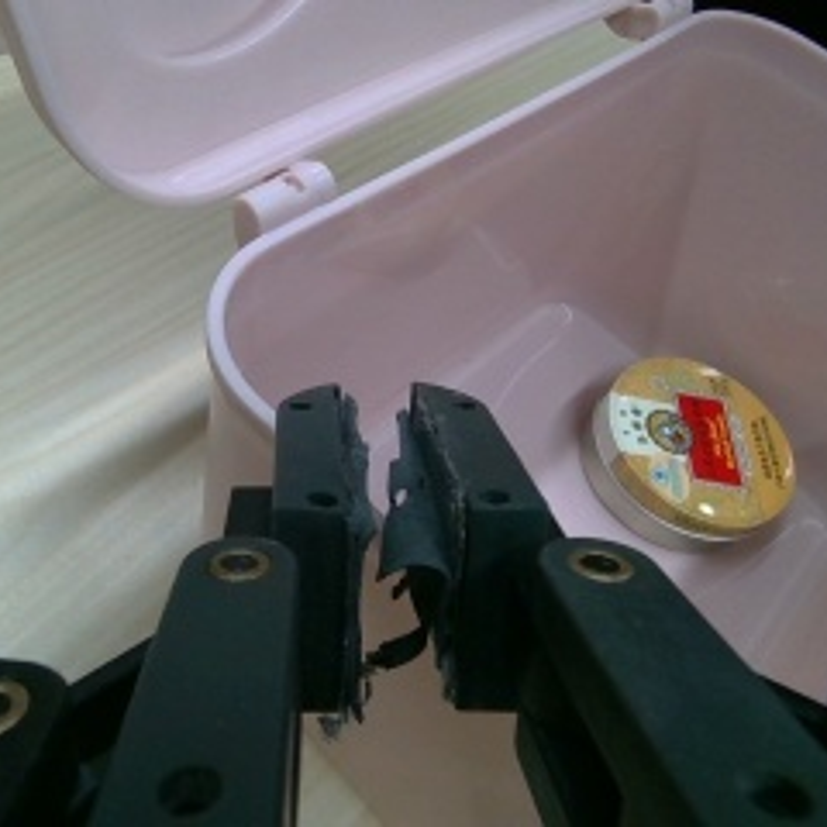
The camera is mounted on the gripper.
Prompt: Which way, left or right, is the correct direction to pan the camera to centre the round tin at [687, 446]?
Response: Right

Prompt: Which side of the image, right or left, is farther from the round tin at [687, 446]?
Response: Left

Prompt: If the gripper is at the image centre, which way, left or right, must it move in the image to reach the lid at [187, 94]?
Response: Left

